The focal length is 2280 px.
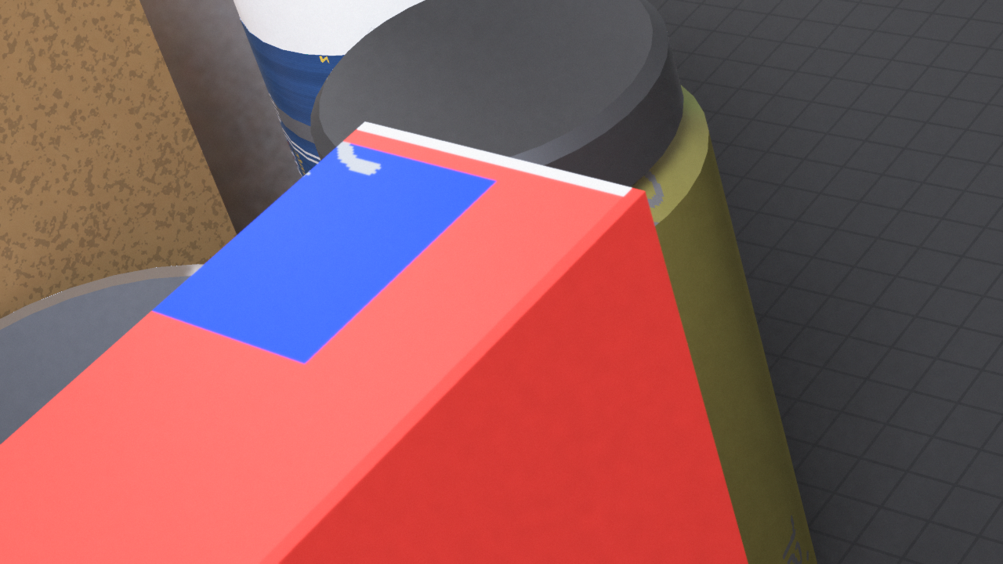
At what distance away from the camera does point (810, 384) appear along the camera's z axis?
0.464m

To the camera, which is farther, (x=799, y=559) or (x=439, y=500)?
(x=799, y=559)

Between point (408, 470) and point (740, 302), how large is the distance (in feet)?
0.571

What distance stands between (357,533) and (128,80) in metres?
0.200

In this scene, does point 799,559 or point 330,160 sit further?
point 799,559

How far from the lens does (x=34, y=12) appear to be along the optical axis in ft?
1.196

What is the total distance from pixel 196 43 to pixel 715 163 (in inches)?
6.86

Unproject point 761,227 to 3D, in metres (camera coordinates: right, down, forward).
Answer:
(0.058, -0.012, 0.510)

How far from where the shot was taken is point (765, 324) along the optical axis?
48.3cm

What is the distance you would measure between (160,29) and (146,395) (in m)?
0.293

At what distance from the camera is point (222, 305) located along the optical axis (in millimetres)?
219

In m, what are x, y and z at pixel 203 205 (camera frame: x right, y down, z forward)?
(-0.052, -0.013, 0.400)

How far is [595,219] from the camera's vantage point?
21.4 cm

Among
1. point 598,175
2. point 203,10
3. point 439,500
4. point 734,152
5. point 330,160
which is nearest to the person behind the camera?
point 439,500

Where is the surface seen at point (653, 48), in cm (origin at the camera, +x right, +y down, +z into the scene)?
(2.3, -3.5, 34.1)

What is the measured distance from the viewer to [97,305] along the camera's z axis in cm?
37.4

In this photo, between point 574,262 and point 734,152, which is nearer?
point 574,262

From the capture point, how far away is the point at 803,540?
1.310ft

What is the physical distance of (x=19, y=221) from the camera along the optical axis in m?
0.374

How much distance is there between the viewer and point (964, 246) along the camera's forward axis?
1.595 feet

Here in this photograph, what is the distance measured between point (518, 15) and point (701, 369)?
0.063m

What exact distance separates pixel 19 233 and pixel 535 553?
18.2 centimetres

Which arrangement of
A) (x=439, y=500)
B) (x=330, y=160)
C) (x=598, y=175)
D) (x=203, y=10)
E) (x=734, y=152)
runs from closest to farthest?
(x=439, y=500) → (x=330, y=160) → (x=598, y=175) → (x=203, y=10) → (x=734, y=152)
